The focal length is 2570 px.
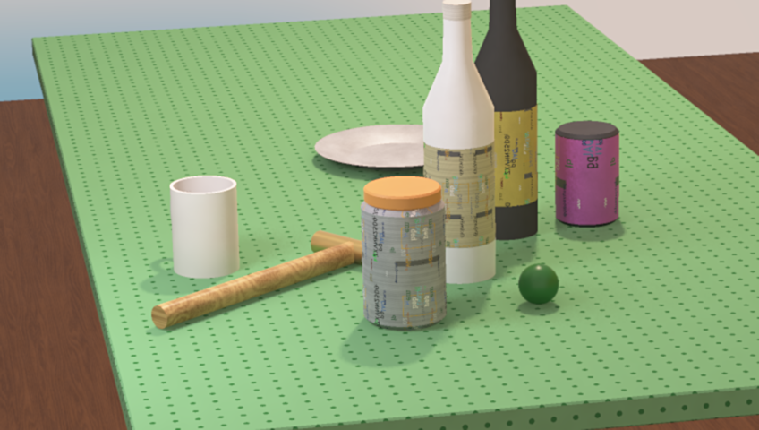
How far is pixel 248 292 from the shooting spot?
2.715 metres

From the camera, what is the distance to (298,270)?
9.081 feet

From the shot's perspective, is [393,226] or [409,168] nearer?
[393,226]

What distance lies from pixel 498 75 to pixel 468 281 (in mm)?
250

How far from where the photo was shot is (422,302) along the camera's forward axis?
102.94 inches

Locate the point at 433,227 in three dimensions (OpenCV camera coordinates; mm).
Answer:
(55, 13, 2602)

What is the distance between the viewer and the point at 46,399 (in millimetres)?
5053

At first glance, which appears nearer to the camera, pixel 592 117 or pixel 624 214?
pixel 624 214

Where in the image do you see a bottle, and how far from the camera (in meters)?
(462, 151), 2.727 meters

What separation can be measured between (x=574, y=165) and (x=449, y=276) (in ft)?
0.835

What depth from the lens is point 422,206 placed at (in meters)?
2.591

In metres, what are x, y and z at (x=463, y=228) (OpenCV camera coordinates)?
(0.090, 0.015, 2.752)

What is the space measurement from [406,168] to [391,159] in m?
0.047

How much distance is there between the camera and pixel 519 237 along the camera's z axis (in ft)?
9.579

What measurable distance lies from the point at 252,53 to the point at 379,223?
1.305 m

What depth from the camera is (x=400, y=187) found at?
8.582ft

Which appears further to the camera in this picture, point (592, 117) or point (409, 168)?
point (592, 117)

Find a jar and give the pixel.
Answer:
[404,253]

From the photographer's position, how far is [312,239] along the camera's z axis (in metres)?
2.871
